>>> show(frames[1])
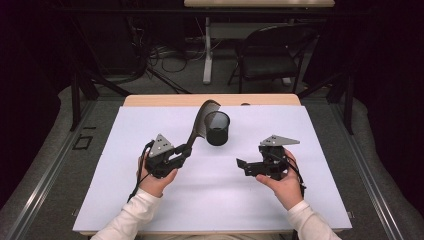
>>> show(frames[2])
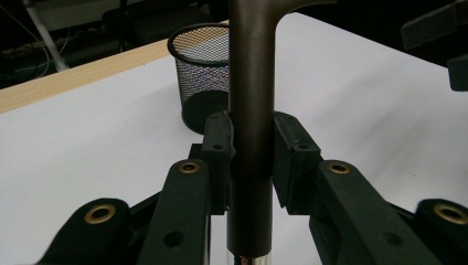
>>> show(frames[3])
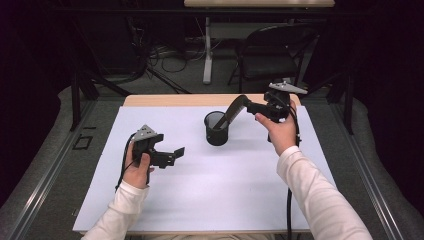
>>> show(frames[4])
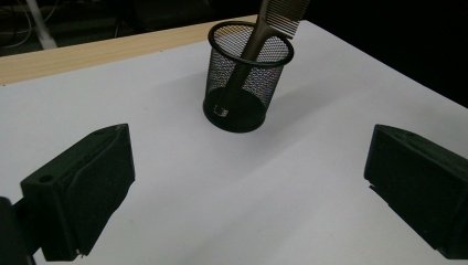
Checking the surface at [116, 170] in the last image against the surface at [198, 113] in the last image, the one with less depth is the surface at [116, 170] in the last image.
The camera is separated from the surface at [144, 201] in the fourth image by 21.4 centimeters.
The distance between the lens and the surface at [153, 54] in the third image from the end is 45.0 centimeters.
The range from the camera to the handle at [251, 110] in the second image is 9.2 centimeters.
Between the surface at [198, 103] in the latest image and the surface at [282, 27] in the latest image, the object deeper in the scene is the surface at [198, 103] in the latest image.
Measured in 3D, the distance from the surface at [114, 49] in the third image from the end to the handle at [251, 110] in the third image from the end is 191.7 centimeters.
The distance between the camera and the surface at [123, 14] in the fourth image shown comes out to 93.7 centimeters.
